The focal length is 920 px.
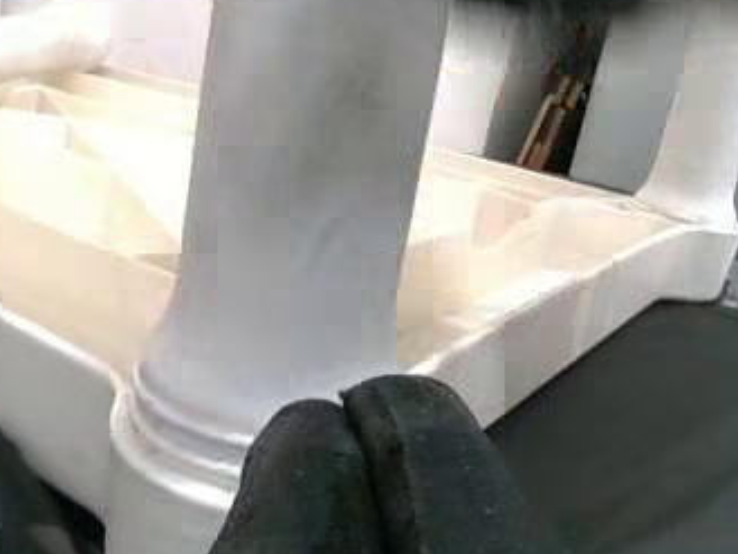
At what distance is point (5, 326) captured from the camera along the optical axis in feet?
0.620

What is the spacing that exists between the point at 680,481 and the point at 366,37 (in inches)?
7.04

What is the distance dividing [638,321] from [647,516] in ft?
0.552

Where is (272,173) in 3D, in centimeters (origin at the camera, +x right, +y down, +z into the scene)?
(-1.5, -1.6, 13.8)

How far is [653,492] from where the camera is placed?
0.248 m

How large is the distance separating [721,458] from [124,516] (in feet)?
0.628

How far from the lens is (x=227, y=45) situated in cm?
13.7

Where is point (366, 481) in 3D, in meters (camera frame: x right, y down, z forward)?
(0.000, 0.017, 0.076)

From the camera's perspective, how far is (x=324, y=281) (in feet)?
0.474

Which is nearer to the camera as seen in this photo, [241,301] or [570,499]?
[241,301]

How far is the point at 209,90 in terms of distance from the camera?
14.3 centimetres

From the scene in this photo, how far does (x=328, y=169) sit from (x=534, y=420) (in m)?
0.164

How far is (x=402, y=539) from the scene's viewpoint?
6.8cm

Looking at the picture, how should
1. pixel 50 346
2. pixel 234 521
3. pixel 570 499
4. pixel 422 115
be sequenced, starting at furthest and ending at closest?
pixel 570 499
pixel 50 346
pixel 422 115
pixel 234 521

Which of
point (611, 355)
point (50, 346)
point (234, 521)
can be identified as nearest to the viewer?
point (234, 521)

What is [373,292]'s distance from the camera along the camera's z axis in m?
0.151

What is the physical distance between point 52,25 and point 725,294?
14.46 inches

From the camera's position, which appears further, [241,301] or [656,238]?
[656,238]

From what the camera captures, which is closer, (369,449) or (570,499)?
(369,449)

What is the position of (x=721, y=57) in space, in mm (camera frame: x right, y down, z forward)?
(155, -97, 419)

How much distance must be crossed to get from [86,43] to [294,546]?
46.6 cm

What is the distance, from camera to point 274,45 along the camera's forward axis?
0.132m

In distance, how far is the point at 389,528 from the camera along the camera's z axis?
0.230 ft
